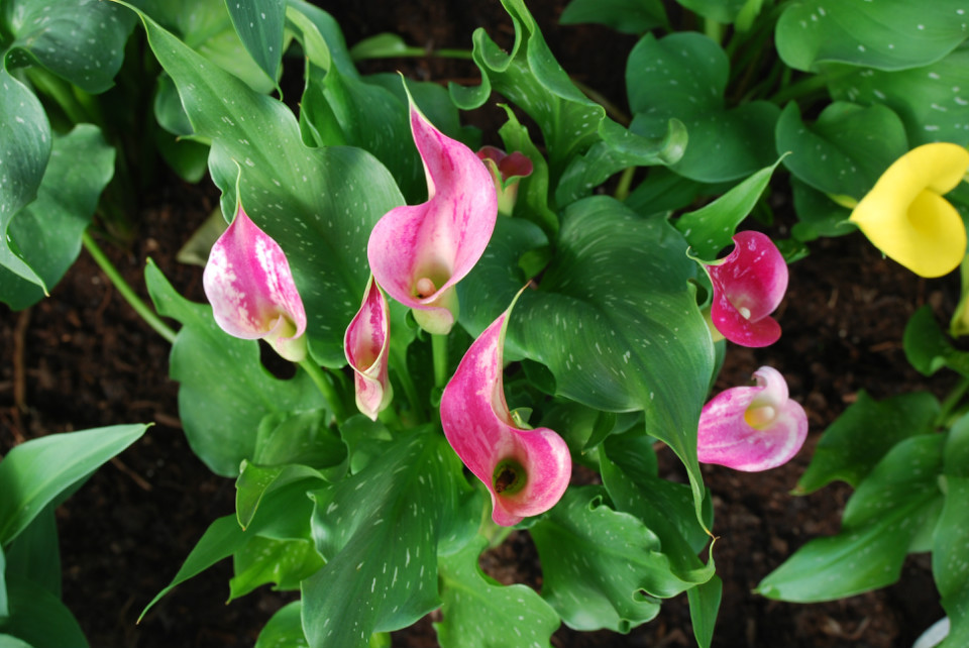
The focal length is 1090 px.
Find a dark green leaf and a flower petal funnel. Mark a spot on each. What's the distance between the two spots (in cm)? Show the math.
Dark green leaf: at (860, 438), depth ≈ 57.7 cm
Flower petal funnel: at (435, 229), depth ≈ 38.0 cm
Difference in the image plane ≈ 23.7 cm
Depth difference = 57.7 - 38.0 = 19.7 cm
Distance = sqrt(difference in the image plane^2 + depth difference^2) = sqrt(23.7^2 + 19.7^2) = 30.8 cm
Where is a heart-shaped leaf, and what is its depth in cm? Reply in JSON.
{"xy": [288, 188], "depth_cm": 42.8}
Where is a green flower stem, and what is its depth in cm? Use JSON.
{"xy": [126, 289], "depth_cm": 57.0}
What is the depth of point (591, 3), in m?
0.591
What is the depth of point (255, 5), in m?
0.413
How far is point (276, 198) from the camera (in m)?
0.425
